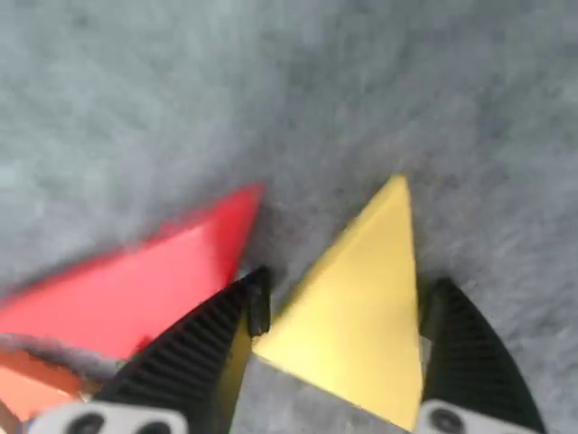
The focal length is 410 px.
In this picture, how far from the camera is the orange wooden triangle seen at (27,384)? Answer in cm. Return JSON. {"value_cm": 13.6}
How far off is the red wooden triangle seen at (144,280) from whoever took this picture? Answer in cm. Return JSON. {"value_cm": 11.8}
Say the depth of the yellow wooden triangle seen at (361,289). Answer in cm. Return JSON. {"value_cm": 10.9}
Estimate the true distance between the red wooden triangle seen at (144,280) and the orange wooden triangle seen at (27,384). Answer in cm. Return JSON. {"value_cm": 6.2}
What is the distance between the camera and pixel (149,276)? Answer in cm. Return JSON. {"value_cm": 11.7}
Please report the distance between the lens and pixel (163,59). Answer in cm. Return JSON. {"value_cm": 8.8}
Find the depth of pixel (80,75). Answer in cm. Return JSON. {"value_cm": 9.1}
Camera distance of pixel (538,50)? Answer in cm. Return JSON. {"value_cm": 8.3}
